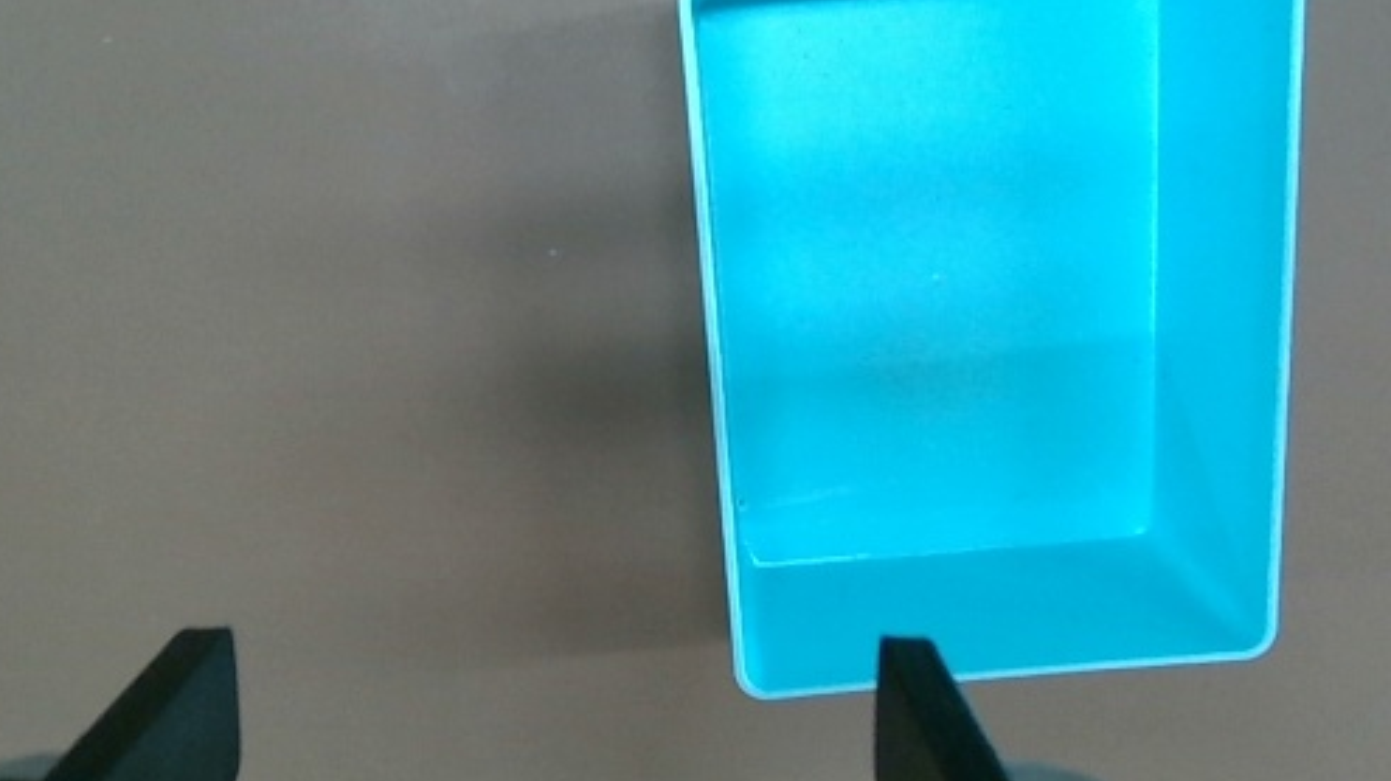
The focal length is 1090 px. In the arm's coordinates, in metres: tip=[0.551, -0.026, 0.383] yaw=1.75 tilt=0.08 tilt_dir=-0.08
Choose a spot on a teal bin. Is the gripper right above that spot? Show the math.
Teal bin: pixel (998, 167)
Spot straight below the gripper: (625, 240)
Gap right in the image: about 0.183 m
Gap up in the image: about 0.035 m
Image right, in the arm's axes = (cos(yaw), sin(yaw)) = (cos(1.75), sin(1.75)) = (-0.178, 0.984)
Image up, in the arm's axes = (-sin(yaw), cos(yaw)) = (-0.984, -0.178)
Move = gap right * image right + gap up * image up = 0.183 * (-0.178, 0.984) + 0.035 * (-0.984, -0.178) = (-0.067, 0.174) m
Goal = tip + move = (0.551, -0.026) + (-0.067, 0.174) = (0.484, 0.148) m
Distance to move = sqrt((-0.067)^2 + 0.174^2) = 0.186 m
Lined up (within 0.02 m)? 0.186 >= 0.02, so no
